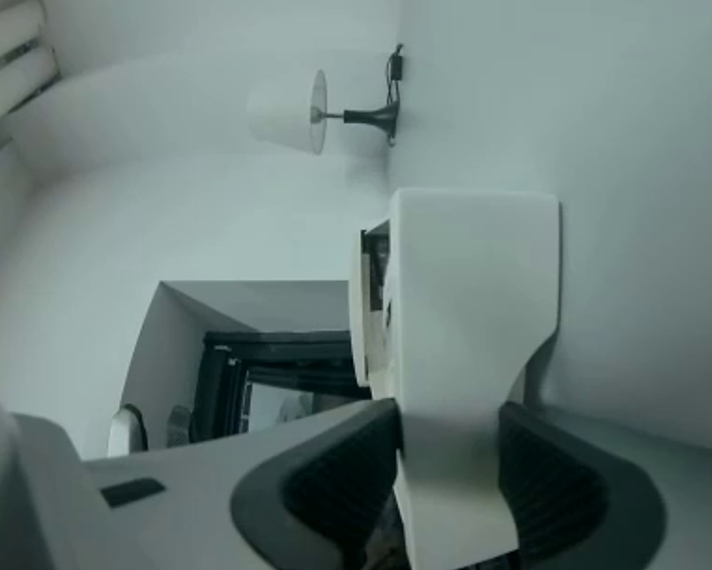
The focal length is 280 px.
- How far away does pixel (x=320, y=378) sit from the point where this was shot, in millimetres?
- About 1011mm.
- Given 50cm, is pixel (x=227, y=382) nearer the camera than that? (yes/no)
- no
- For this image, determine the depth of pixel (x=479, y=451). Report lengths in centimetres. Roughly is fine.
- Around 10cm.
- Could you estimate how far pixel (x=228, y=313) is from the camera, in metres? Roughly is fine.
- The depth is 0.84m.
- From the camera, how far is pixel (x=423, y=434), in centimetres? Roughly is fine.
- 10cm, roughly.
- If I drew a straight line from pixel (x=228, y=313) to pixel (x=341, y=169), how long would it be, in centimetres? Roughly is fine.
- Roughly 59cm.
